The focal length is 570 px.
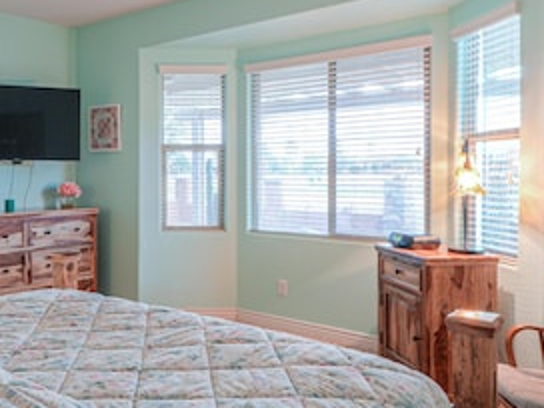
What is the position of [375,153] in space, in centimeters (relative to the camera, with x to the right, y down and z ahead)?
(71, -39, 438)

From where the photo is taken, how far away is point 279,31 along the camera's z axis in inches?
171

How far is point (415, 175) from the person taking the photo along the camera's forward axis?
4235mm

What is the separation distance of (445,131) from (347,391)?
280 cm

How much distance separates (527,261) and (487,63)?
1209mm

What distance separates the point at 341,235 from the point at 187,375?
299 centimetres

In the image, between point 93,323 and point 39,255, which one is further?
point 39,255

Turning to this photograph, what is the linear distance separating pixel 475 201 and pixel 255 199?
1713 millimetres

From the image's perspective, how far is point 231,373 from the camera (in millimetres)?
1686

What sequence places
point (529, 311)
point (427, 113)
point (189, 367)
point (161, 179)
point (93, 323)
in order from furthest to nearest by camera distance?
1. point (161, 179)
2. point (427, 113)
3. point (529, 311)
4. point (93, 323)
5. point (189, 367)

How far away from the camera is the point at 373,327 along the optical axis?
431 cm

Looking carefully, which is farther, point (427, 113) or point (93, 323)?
point (427, 113)

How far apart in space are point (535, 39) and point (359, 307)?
6.89ft

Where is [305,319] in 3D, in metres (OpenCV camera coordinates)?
(0.21, 0.88, 4.63)

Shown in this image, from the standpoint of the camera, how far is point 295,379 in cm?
165

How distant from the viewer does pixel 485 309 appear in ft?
11.1

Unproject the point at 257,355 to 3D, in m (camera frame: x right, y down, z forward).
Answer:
(-0.06, 0.46, 1.82)

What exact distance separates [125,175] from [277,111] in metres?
1.42

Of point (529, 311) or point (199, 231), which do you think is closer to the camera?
point (529, 311)

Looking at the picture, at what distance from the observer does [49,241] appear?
442cm

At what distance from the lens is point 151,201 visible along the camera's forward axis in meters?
4.83

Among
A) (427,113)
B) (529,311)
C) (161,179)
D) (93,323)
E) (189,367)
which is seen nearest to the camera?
(189,367)

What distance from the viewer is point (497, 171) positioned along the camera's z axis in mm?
3675
